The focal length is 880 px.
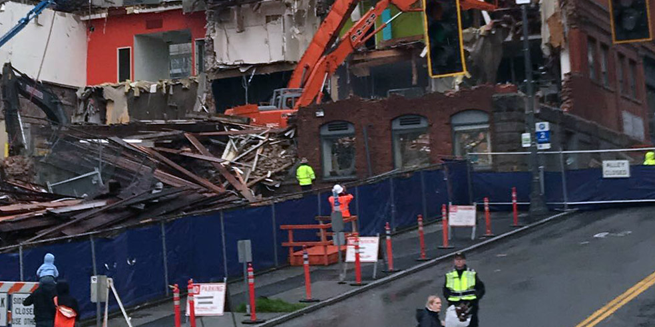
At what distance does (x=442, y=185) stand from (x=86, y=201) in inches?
473

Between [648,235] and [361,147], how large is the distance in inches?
508

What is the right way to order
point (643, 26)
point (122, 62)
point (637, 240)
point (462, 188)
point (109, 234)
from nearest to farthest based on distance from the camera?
point (643, 26), point (109, 234), point (637, 240), point (462, 188), point (122, 62)

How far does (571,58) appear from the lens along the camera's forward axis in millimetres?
36138

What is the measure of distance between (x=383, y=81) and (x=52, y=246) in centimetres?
3362

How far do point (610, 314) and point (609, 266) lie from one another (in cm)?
456

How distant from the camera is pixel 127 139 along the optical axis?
32759 mm

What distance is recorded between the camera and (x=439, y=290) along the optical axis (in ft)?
60.1

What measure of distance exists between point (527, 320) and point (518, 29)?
25.8 meters

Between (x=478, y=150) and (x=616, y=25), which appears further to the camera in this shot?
(x=478, y=150)

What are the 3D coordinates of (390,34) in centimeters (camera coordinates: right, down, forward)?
(322, -661, 4537)

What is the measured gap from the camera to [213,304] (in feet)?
50.5

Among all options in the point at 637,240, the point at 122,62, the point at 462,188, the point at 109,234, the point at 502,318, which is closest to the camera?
the point at 502,318

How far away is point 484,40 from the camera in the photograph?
39.3m

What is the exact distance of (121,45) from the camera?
53.9m

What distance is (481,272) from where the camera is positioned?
1989 centimetres

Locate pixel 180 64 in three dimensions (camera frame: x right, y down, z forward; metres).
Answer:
(-9.44, -6.37, 56.34)

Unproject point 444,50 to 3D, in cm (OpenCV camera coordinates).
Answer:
(164, -160, 1245)

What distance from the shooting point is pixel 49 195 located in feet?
83.0

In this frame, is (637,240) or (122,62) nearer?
(637,240)

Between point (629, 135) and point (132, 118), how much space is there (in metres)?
27.0

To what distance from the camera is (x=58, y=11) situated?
173 ft

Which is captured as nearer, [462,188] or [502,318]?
[502,318]
